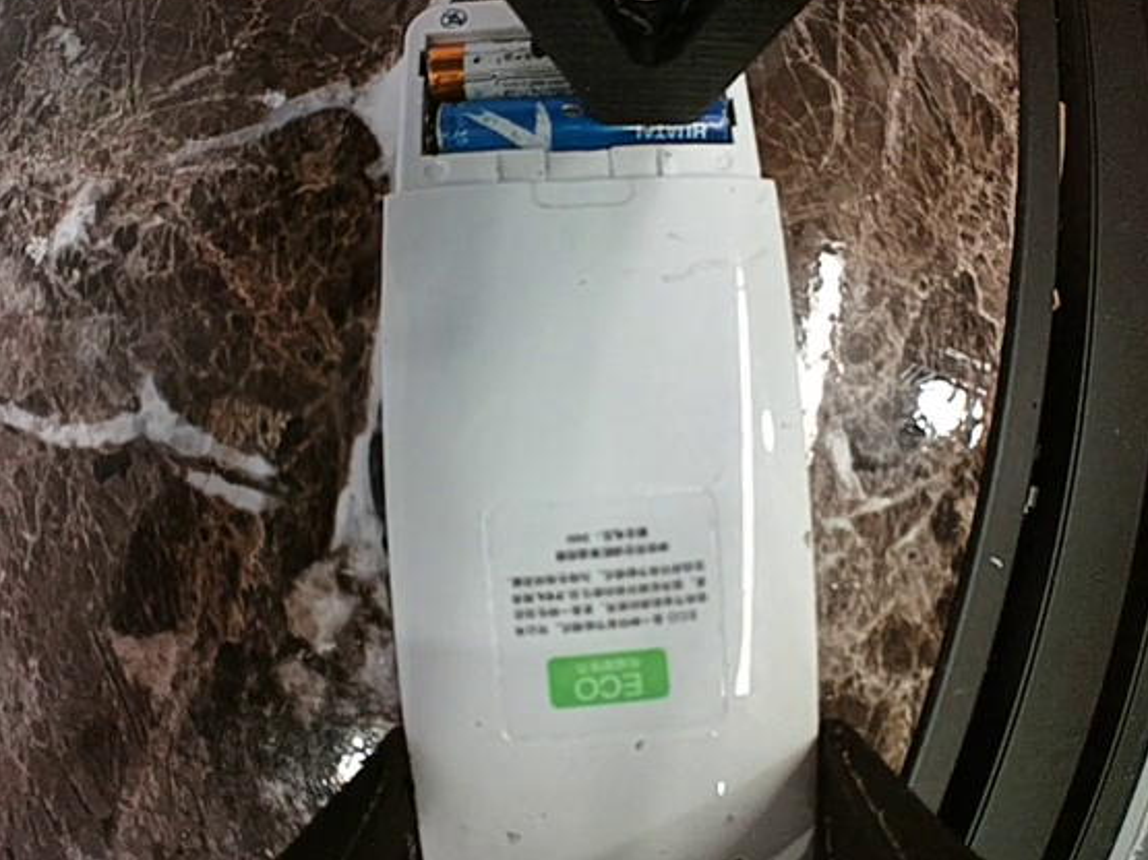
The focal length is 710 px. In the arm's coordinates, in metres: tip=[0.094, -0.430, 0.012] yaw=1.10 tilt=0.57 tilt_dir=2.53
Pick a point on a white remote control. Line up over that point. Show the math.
White remote control: at (605, 571)
Where the gripper would land: (622, 761)
Gap right in the image ≈ -0.003 m
Gap up in the image ≈ 0.030 m
Image right, in the arm's axes = (cos(yaw), sin(yaw)) = (cos(1.10), sin(1.10)) = (0.454, 0.891)
Image up, in the arm's axes = (-sin(yaw), cos(yaw)) = (-0.891, 0.454)
Move = gap right × image right + gap up × image up = -0.003 × (0.454, 0.891) + 0.030 × (-0.891, 0.454) = (-0.028, 0.011) m
New position = tip + move = (0.094, -0.430) + (-0.028, 0.011) = (0.066, -0.419) m
Distance to move = √((-0.028)² + 0.011²) = 0.030 m
Lined up before moving (within 0.02 m)? 0.030 ≥ 0.02, so no
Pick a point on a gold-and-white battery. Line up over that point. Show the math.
Gold-and-white battery: at (489, 73)
Where the gripper would land: (622, 761)
Gap right in the image ≈ -0.019 m
Gap up in the image ≈ 0.099 m
Image right, in the arm's axes = (cos(yaw), sin(yaw)) = (cos(1.10), sin(1.10)) = (0.454, 0.891)
Image up, in the arm's axes = (-sin(yaw), cos(yaw)) = (-0.891, 0.454)
Move = gap right × image right + gap up × image up = -0.019 × (0.454, 0.891) + 0.099 × (-0.891, 0.454) = (-0.097, 0.028) m
New position = tip + move = (0.094, -0.430) + (-0.097, 0.028) = (-0.003, -0.402) m
Distance to move = √((-0.097)² + 0.028²) = 0.101 m
Lined up before moving (within 0.02 m)? 0.101 ≥ 0.02, so no
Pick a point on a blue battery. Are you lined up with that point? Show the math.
Blue battery: at (584, 129)
Where the gripper would land: (622, 761)
Gap right in the image ≈ -0.005 m
Gap up in the image ≈ 0.089 m
Image right, in the arm's axes = (cos(yaw), sin(yaw)) = (cos(1.10), sin(1.10)) = (0.454, 0.891)
Image up, in the arm's axes = (-sin(yaw), cos(yaw)) = (-0.891, 0.454)
Move = gap right × image right + gap up × image up = -0.005 × (0.454, 0.891) + 0.089 × (-0.891, 0.454) = (-0.082, 0.036) m
New position = tip + move = (0.094, -0.430) + (-0.082, 0.036) = (0.012, -0.394) m
Distance to move = √((-0.082)² + 0.036²) = 0.090 m
Lined up (within 0.02 m)? 0.090 ≥ 0.02, so no
